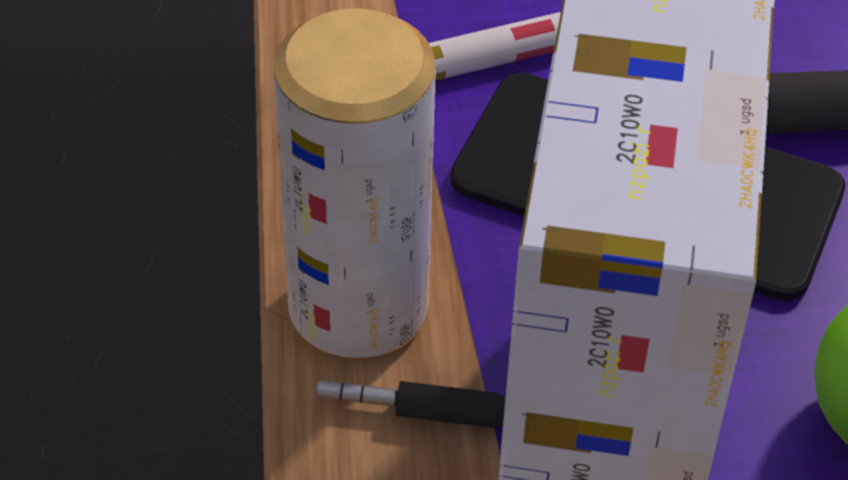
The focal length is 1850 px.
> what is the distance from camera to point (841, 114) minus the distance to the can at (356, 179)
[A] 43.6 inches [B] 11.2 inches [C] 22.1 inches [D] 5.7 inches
D
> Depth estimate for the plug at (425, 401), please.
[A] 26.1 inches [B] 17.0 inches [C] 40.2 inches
A
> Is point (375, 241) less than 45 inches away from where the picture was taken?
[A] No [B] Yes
B
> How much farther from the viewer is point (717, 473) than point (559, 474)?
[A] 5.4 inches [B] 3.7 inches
A
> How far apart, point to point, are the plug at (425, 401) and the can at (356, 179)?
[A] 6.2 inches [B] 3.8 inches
B
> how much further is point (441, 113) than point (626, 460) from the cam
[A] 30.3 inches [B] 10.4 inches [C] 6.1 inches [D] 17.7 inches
B
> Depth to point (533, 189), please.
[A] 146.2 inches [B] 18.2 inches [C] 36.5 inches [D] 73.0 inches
B
